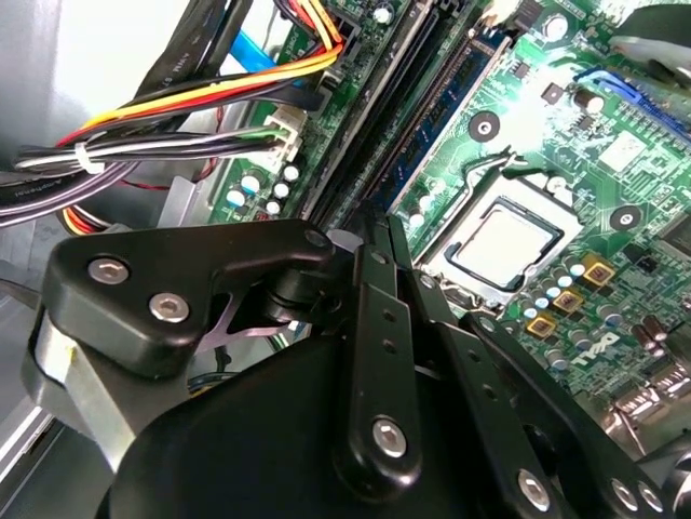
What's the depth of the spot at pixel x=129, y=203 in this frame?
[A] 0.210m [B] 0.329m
[A] 0.210m
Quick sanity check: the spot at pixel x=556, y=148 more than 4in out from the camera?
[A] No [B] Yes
[B] Yes
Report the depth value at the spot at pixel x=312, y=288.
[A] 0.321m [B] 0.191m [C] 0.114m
[C] 0.114m
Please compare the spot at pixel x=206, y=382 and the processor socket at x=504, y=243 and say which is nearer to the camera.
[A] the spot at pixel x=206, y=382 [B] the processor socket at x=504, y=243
[B] the processor socket at x=504, y=243
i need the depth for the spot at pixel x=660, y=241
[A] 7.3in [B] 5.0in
[A] 7.3in
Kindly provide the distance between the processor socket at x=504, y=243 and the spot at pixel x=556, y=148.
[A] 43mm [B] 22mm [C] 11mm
[A] 43mm
